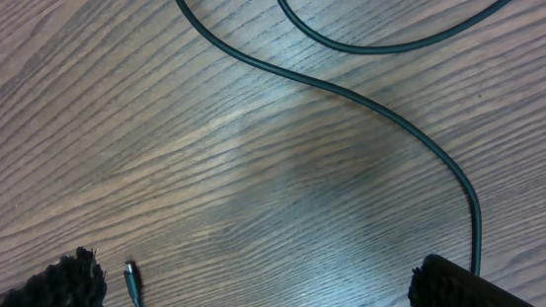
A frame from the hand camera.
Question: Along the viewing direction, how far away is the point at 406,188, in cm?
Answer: ~21.0 cm

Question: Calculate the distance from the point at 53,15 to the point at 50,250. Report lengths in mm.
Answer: ~182 mm

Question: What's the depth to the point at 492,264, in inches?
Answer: ~8.3 in

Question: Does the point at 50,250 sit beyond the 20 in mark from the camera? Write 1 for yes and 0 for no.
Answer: 0

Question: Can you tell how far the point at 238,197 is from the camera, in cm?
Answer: ~22.7 cm

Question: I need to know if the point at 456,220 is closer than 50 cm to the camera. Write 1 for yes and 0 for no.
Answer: 1

